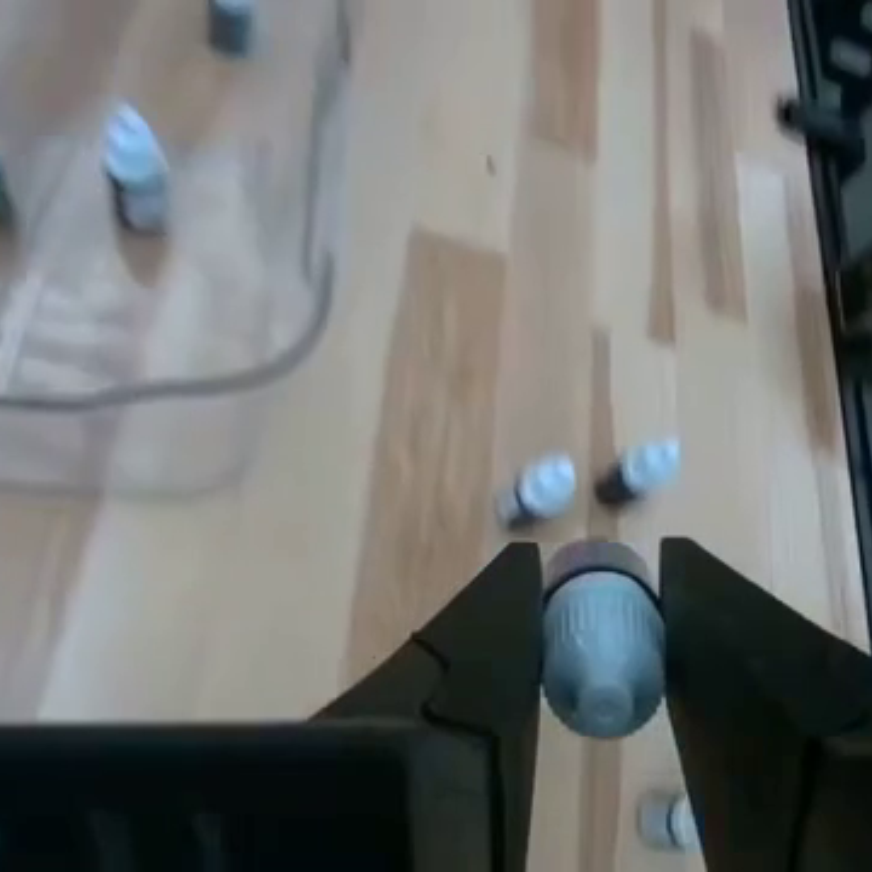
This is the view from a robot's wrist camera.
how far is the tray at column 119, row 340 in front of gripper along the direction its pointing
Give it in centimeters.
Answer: Still 18.3 cm.
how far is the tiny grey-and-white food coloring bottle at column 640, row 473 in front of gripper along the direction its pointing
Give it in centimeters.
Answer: Still 18.8 cm.
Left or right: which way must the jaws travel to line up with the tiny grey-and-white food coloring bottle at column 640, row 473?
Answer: For the tiny grey-and-white food coloring bottle at column 640, row 473, it's right.
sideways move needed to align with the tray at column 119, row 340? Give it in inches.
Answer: From here, 6.4 in left.
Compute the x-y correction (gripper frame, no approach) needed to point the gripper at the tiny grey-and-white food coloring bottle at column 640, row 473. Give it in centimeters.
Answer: To center the tiny grey-and-white food coloring bottle at column 640, row 473 on the tool axis, the gripper moves 3.0 cm right and 6.0 cm down.
